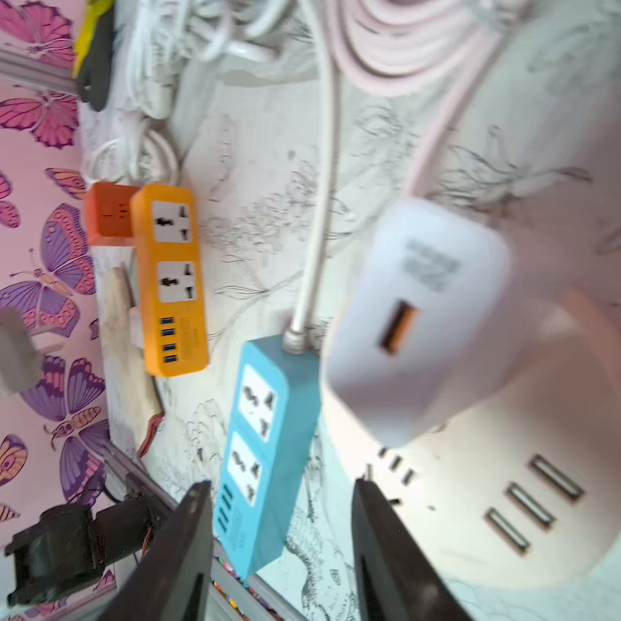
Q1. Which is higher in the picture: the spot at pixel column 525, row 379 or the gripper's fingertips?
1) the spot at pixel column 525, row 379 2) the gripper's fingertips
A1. 1) the spot at pixel column 525, row 379

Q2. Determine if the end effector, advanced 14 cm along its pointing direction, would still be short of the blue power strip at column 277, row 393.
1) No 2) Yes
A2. 1) No

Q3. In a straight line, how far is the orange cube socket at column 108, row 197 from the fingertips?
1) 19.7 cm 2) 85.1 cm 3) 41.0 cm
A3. 3) 41.0 cm

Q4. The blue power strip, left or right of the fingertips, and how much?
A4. 0.3 cm to the left

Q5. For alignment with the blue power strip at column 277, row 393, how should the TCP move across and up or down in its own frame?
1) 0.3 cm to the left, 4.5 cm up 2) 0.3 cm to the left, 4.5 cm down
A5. 2) 0.3 cm to the left, 4.5 cm down

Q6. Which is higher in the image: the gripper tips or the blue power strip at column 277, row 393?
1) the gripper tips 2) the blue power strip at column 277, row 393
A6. 2) the blue power strip at column 277, row 393

